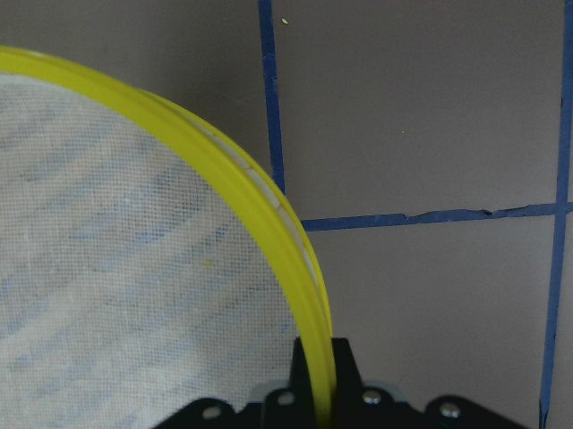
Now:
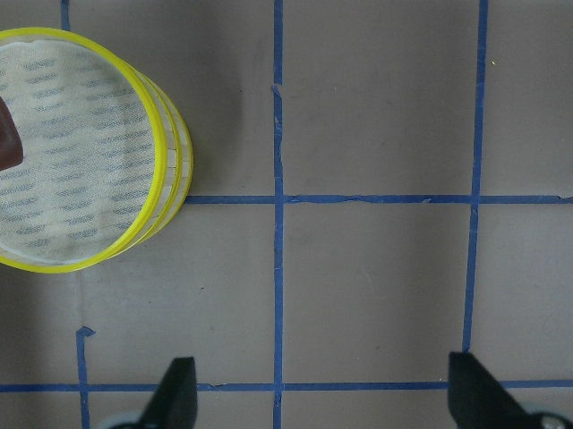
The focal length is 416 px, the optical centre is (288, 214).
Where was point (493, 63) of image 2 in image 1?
[285, 21]
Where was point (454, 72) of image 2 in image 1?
[226, 41]
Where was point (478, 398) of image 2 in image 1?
on the gripper
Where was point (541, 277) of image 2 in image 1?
[386, 326]
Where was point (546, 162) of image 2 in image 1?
[380, 166]
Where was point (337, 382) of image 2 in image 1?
out of view
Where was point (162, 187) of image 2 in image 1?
out of view
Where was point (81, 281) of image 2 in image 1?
out of view
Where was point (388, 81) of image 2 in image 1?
[126, 62]
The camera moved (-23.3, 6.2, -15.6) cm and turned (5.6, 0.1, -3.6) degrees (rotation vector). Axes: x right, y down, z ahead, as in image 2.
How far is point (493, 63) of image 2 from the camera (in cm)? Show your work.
Match in image 1: (285, 21)
Lens distortion: small
Corrected for the turn = (285, 21) rotated by (-5.6, -0.1, 3.6) degrees = (295, 69)
Shift in x = 295 − 493 = -198 px
Pixels from centre = 295 − 288 = 7 px
Depth = (focal length × move right − pixels from centre × move ahead) ÷ shift = (416 × (-23.3) − 7 × (-15.6)) ÷ (-198) = (-9692.8 − (-109.2)) ÷ (-198) = -9583.6 ÷ (-198) = 48.4 cm
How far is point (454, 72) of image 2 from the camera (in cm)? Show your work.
Match in image 1: (226, 41)
Lens distortion: small
Corrected for the turn = (226, 41) rotated by (-5.6, -0.1, 3.6) degrees = (237, 84)
Shift in x = 237 − 454 = -217 px
Pixels from centre = 237 − 288 = -51 px
Depth = (focal length × move right − pixels from centre × move ahead) ÷ shift = (416 × (-23.3) − (-51) × (-15.6)) ÷ (-217) = (-9692.8 − 795.6) ÷ (-217) = -10488.4 ÷ (-217) = 48.3 cm
